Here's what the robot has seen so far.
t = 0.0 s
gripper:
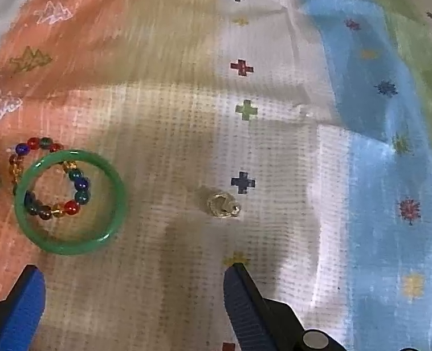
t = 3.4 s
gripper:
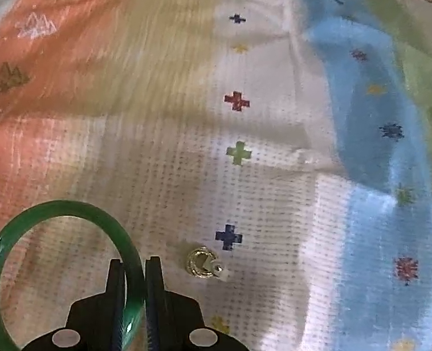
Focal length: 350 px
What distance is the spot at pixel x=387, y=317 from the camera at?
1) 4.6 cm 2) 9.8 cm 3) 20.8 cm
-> 3)
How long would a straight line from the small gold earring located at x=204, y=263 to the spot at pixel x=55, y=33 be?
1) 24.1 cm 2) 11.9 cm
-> 1)
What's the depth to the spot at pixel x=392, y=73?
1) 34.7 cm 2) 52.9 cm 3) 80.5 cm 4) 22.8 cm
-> 1)
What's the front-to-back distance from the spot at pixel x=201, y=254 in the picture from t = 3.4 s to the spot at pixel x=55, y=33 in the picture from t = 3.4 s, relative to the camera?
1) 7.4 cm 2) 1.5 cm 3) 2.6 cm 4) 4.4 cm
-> 1)
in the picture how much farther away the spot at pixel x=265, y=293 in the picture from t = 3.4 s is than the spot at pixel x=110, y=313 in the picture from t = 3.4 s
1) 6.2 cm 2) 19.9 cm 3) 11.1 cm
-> 3)
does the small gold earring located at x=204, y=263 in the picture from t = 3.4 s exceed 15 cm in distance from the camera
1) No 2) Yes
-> 2)
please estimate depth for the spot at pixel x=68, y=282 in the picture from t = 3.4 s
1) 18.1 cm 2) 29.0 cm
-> 1)
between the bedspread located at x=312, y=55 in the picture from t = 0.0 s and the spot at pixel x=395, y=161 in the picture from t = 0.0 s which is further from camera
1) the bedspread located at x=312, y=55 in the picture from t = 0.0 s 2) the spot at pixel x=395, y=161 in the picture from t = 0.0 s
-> 1)
